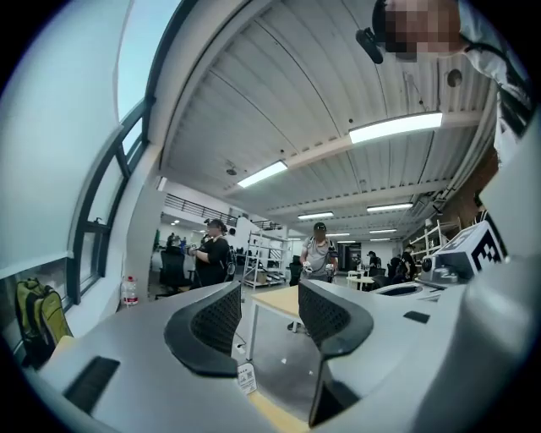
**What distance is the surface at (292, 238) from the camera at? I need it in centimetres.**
540.8cm

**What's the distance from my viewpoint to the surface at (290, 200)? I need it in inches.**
155.4in

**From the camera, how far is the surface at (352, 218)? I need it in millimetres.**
4428mm

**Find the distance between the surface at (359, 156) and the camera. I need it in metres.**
1.811m

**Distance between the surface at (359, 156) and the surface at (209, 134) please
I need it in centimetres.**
257.7cm

